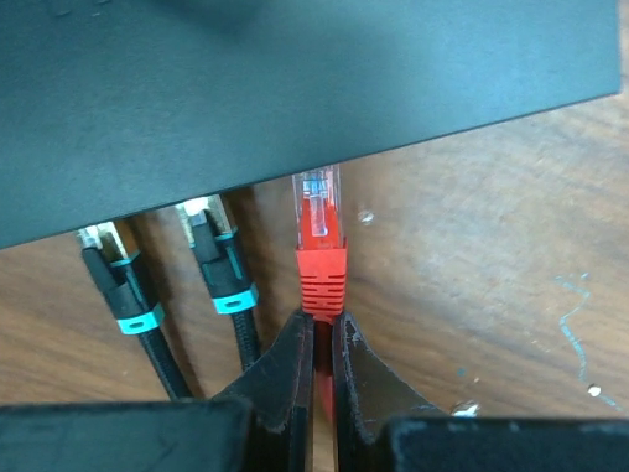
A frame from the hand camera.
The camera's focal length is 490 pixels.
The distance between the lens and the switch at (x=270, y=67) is 105 mm.
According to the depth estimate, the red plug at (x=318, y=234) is 128 mm from the camera.
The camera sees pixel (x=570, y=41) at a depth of 101 mm.
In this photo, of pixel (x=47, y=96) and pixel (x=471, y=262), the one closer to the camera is pixel (x=47, y=96).
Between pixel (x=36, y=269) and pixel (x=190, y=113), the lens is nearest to pixel (x=190, y=113).
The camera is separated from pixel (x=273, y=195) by 139 mm.
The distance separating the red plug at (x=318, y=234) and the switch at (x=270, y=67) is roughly 44 mm.
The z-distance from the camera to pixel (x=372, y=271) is 145 mm.
